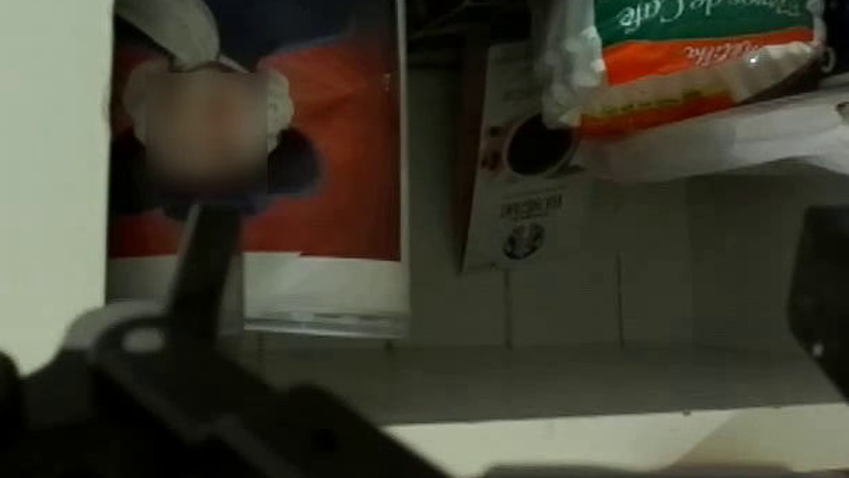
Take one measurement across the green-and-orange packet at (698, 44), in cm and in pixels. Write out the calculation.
Physical size ≈ 11.6 cm
Opposite edges: (542, 44), (823, 44)
Size in pixels = 823 - 542 = 281 px
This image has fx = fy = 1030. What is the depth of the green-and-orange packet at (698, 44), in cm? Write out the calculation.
Depth = focal length × physical size / size in pixels = 1030 × 11.6 / 281 = 42.5 cm
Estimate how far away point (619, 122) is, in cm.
51.4
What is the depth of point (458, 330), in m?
0.606
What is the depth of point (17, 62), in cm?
25.9
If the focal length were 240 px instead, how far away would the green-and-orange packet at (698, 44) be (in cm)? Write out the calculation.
Depth = focal length × physical size / size in pixels = 240 × 11.6 / 281 = 9.9 cm
